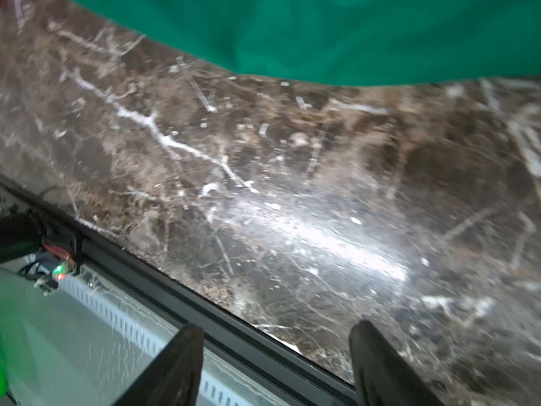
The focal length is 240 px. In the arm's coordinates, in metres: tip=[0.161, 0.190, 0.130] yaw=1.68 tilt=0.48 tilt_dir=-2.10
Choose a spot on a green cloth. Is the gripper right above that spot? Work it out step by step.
Green cloth: at (333, 32)
Spot straight below the gripper: (334, 234)
Gap right in the image ≈ -0.006 m
Gap up in the image ≈ 0.145 m
Image right, in the arm's axes = (cos(yaw), sin(yaw)) = (cos(1.68), sin(1.68)) = (-0.109, 0.994)
Image up, in the arm's axes = (-sin(yaw), cos(yaw)) = (-0.994, -0.109)
Move = gap right × image right + gap up × image up = -0.006 × (-0.109, 0.994) + 0.145 × (-0.994, -0.109) = (-0.143, -0.022) m
Goal = tip + move = (0.161, 0.190) + (-0.143, -0.022) = (0.018, 0.168) m
Length of the move = √((-0.143)² + (-0.022)²) = 0.145 m
Lined up (within 0.02 m)? 0.145 ≥ 0.02, so no
